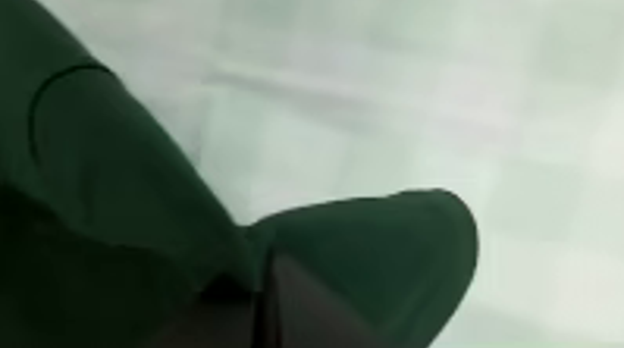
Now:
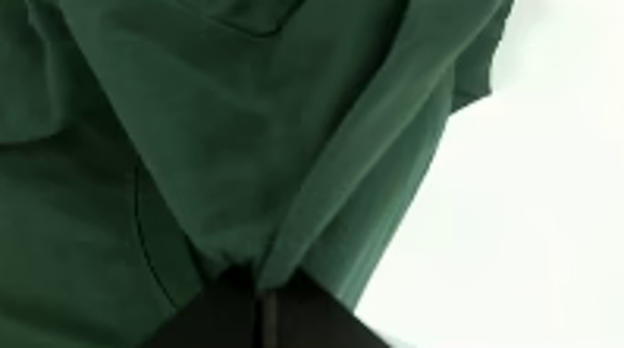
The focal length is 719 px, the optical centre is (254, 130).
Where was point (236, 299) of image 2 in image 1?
on the gripper
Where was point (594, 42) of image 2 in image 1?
[420, 144]
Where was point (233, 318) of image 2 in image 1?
on the gripper
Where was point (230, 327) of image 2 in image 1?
on the gripper
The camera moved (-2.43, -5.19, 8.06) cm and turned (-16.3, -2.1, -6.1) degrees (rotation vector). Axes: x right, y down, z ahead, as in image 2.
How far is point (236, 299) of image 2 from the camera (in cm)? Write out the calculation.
Match in image 1: it moves with the camera, so can't triangulate
Depth by eye ≈ 15.6 cm
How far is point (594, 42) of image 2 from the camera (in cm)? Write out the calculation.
Match in image 1: (420, 144)
Lens distortion: small
Without the rotation = (420, 144) rotated by (16.3, 2.1, 6.1) degrees = (463, -45)
Shift in x = 463 - 594 = -131 px
Pixels from centre = 463 - 254 = 209 px
Depth = (focal length * move right - pixels from centre * move ahead) / shift = (719 * (-2.43) - 209 * 8.06) / (-131) = (-1747.17 - 1684.54) / (-131) = -3431.71 / (-131) = 26.2 cm
